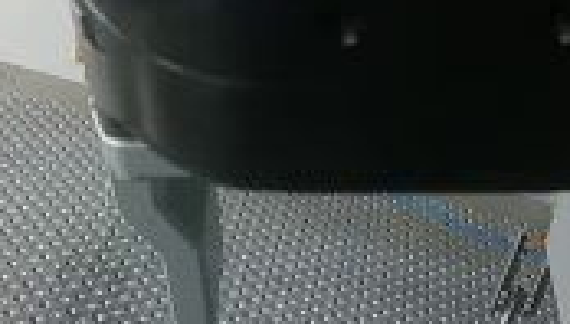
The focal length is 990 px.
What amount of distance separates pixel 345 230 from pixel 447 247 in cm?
10.2

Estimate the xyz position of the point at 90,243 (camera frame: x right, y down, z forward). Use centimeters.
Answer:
(-16.2, 6.8, 82.8)

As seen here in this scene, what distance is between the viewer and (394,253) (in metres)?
0.918

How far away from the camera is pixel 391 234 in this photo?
949mm

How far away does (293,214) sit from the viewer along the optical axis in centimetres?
94.2

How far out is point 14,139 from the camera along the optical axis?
3.117 ft

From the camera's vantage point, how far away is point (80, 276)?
78.6cm

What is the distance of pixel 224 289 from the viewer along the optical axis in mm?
812

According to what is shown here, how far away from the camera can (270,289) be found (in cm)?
82.7

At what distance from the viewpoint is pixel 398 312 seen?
0.833 m

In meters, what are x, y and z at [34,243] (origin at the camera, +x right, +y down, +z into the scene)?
(-0.203, 0.067, 0.811)

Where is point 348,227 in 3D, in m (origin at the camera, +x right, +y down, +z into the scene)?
(0.060, 0.062, 0.940)

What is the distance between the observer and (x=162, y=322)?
0.758m
